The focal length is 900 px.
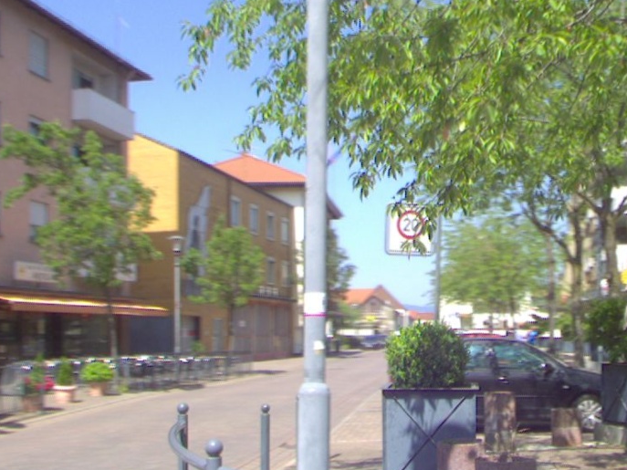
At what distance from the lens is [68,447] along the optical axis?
42.7 ft

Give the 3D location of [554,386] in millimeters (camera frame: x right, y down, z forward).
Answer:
(3709, 2242, 13419)

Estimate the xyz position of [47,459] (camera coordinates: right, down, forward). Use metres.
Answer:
(-3.45, 2.83, 11.83)

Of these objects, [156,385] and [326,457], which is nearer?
[326,457]

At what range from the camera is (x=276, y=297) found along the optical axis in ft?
185

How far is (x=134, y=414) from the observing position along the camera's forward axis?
18231 mm

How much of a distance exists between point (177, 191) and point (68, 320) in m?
10.1

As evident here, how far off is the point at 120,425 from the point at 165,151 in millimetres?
29280

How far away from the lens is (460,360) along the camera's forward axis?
6.24 meters

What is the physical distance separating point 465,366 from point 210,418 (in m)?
11.6

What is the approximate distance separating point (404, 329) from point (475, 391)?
2.29ft

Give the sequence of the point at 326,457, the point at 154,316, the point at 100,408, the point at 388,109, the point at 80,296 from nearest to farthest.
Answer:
the point at 388,109
the point at 326,457
the point at 100,408
the point at 80,296
the point at 154,316

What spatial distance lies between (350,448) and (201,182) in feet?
116

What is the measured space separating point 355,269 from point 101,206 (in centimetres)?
3892

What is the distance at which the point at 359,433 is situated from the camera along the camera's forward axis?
14.3 m

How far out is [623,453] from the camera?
30.5 feet

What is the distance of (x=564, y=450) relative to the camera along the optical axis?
952 centimetres

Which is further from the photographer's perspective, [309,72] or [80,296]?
[80,296]

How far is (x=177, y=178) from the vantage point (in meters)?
44.0

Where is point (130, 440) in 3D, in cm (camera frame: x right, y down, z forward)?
(-279, 304, 1380)

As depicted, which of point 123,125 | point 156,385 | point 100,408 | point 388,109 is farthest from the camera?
point 123,125

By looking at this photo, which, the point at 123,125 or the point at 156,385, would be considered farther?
the point at 123,125

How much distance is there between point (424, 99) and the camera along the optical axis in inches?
215
